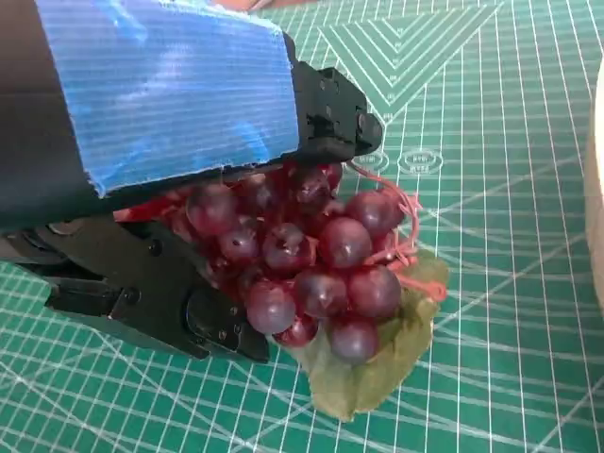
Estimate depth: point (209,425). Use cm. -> 13.8 centimeters.
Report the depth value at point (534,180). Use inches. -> 6.2 inches.
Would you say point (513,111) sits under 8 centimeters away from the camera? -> No.
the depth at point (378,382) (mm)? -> 119 millimeters.
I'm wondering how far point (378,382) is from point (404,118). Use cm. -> 14.1 centimeters.
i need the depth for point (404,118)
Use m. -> 0.202 meters.
